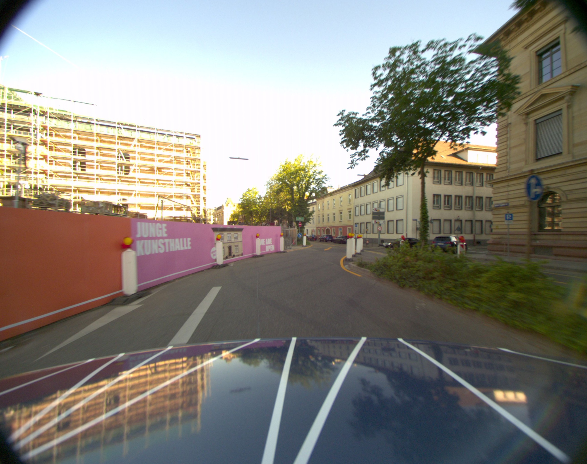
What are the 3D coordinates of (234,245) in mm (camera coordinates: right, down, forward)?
(-3298, 625, 11250)

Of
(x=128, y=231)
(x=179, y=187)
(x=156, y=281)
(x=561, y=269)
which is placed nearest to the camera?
(x=128, y=231)

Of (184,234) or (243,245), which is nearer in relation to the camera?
(184,234)

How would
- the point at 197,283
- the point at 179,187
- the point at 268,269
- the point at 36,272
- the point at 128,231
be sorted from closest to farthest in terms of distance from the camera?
the point at 36,272 → the point at 128,231 → the point at 197,283 → the point at 268,269 → the point at 179,187

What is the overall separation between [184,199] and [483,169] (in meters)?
46.5

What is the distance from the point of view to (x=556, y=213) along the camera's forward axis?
12.8 meters

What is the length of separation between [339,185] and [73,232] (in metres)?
57.3

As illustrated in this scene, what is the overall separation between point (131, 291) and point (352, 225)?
40.1 m

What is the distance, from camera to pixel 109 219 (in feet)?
47.1

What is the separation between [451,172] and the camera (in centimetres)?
2915

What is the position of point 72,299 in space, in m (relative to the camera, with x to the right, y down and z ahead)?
(-4.25, 1.24, 3.95)

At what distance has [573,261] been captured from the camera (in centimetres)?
1155

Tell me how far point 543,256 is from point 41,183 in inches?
2084

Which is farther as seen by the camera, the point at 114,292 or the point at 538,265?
the point at 538,265

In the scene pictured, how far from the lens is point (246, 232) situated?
12.5 meters

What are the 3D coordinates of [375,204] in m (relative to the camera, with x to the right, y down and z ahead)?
(13.76, -5.18, 35.27)

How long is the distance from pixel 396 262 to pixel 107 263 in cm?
851

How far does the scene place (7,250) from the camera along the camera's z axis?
3.10 meters

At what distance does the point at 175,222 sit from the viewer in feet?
117

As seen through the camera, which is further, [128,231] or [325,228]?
[325,228]

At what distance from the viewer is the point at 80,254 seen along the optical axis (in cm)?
411

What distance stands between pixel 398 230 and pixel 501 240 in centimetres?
1502

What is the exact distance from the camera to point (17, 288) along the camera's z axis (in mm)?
3199
